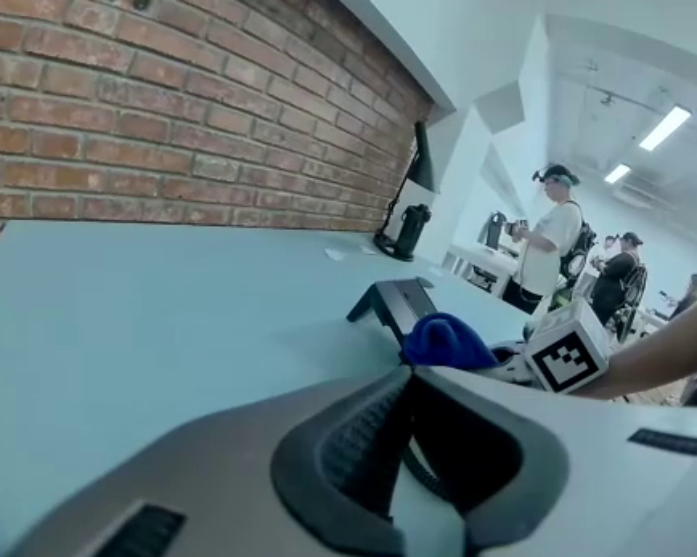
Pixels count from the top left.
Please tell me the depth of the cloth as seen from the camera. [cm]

That's 30.3 cm.

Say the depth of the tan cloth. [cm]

I'd need a view that shows the tan cloth, and this one doesn't.

